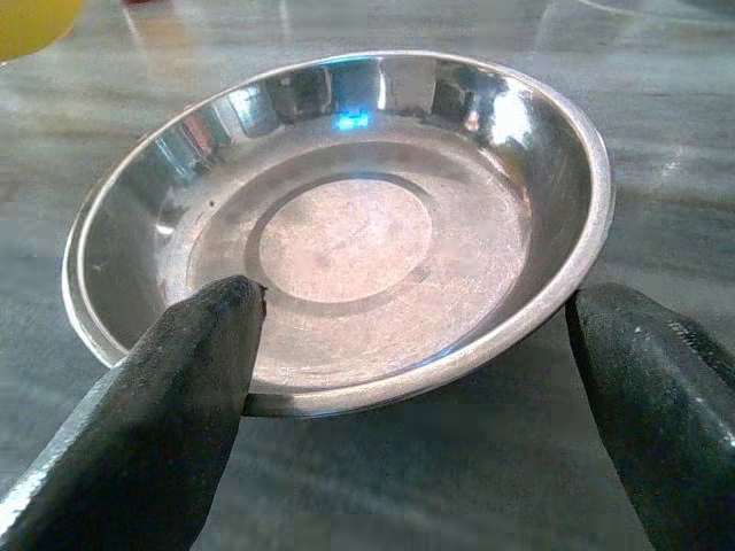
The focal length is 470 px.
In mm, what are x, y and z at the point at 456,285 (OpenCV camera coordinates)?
(29, 5, 145)

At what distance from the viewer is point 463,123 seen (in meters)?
0.18

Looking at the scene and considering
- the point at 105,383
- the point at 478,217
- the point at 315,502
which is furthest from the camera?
the point at 478,217

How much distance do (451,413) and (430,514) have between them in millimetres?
24

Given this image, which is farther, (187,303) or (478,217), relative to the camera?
(478,217)

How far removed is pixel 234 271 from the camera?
6.54 inches

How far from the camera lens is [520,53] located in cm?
26.9

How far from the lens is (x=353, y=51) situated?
0.977 ft

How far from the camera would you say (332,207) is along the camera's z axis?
182 millimetres

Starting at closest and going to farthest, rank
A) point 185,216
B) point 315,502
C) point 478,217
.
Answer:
point 315,502 → point 478,217 → point 185,216

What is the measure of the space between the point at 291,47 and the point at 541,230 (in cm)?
24.1

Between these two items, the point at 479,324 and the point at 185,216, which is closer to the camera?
the point at 479,324

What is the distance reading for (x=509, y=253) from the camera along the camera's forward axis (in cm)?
15.0

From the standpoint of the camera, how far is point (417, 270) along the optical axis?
0.15 m

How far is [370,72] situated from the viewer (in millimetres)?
197

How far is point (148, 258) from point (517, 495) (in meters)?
0.14

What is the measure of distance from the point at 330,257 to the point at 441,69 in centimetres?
8.8

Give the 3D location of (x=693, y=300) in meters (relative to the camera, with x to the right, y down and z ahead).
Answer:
(0.096, 0.009, 0.134)

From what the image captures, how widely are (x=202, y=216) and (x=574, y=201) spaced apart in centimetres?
13.6

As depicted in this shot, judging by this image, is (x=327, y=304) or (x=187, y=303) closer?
(x=187, y=303)

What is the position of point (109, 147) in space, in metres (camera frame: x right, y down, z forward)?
(-0.131, -0.063, 0.239)

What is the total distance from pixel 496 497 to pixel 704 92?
0.22 metres

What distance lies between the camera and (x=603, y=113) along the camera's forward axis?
0.21 metres
